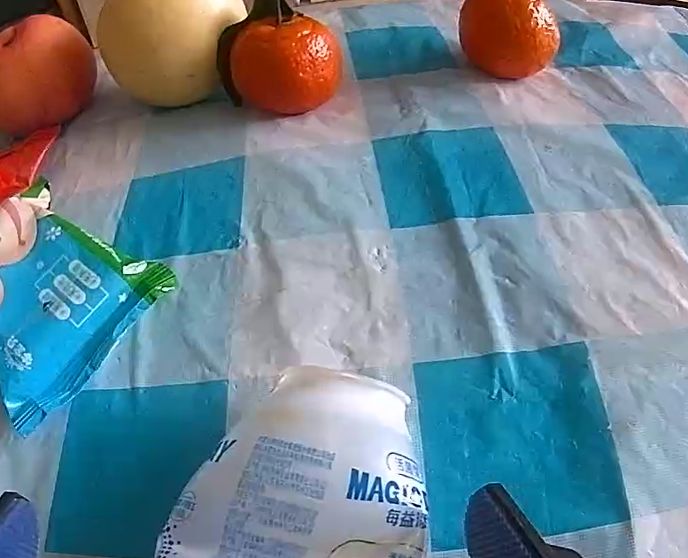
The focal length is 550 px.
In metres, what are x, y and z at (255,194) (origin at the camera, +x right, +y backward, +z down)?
(-0.035, -0.218, -0.035)

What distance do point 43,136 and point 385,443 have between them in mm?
232

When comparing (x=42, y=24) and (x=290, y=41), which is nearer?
(x=290, y=41)

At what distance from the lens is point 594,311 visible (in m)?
0.164

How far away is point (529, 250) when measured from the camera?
183mm

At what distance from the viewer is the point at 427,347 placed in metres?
0.163

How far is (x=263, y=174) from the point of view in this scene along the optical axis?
0.225m

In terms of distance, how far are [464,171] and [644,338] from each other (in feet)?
0.313

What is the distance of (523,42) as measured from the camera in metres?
0.237

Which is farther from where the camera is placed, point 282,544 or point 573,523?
point 573,523

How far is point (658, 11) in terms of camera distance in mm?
316

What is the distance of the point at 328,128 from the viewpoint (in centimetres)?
24.2

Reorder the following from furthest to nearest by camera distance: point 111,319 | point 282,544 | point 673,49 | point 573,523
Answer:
point 673,49 > point 111,319 > point 573,523 > point 282,544

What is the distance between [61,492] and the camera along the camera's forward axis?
0.140 metres

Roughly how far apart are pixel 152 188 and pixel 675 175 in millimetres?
232

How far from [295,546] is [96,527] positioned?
0.071 meters

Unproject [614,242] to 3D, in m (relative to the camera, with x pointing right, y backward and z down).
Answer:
(0.100, -0.183, -0.016)

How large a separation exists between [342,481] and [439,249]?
0.099m

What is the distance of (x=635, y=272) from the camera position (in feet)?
0.567

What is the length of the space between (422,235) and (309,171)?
59mm

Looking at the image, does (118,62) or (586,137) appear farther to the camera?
(118,62)

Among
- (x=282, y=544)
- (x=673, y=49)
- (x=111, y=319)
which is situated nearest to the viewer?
(x=282, y=544)

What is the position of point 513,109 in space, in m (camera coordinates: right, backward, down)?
(0.081, -0.240, -0.080)
